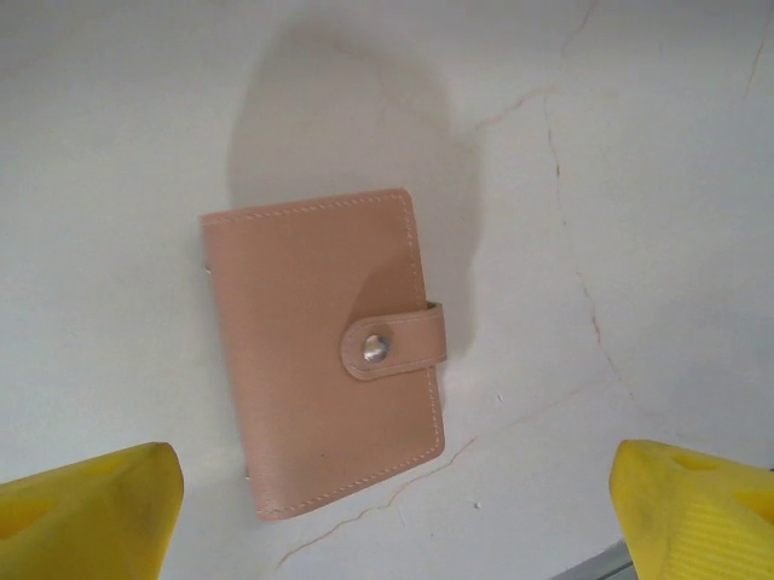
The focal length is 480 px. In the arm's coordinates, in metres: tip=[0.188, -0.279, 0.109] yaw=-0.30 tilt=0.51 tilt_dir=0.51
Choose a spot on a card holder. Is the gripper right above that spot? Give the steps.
Card holder: pixel (324, 351)
Spot straight below the gripper: (317, 377)
Error right in the picture ≈ 0.003 m
Error up in the picture ≈ 0.009 m
Picture right, in the arm's axes = (cos(yaw), sin(yaw)) = (cos(-0.30), sin(-0.30)) = (0.955, -0.296)
Picture up, in the arm's axes = (-sin(yaw), cos(yaw)) = (0.296, 0.955)
Move = error right · picture right + error up · picture up = 0.003 · (0.955, -0.296) + 0.009 · (0.296, 0.955) = (0.006, 0.008) m
Target = tip + move = (0.188, -0.279) + (0.006, 0.008) = (0.194, -0.271) m
Distance to move = √(0.006² + 0.008²) = 0.010 m
Lined up (within 0.02 m)? 0.010 < 0.02, so yes
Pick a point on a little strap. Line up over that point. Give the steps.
Little strap: pixel (393, 342)
Spot straight below the gripper: (317, 377)
Error right in the picture ≈ 0.027 m
Error up in the picture ≈ 0.010 m
Picture right, in the arm's axes = (cos(yaw), sin(yaw)) = (cos(-0.30), sin(-0.30)) = (0.955, -0.296)
Picture up, in the arm's axes = (-sin(yaw), cos(yaw)) = (0.296, 0.955)
Move = error right · picture right + error up · picture up = 0.027 · (0.955, -0.296) + 0.010 · (0.296, 0.955) = (0.029, 0.002) m
Target = tip + move = (0.188, -0.279) + (0.029, 0.002) = (0.217, -0.277) m
Distance to move = √(0.029² + 0.002²) = 0.029 m
Lined up before moving (within 0.02 m)? 0.029 ≥ 0.02, so no
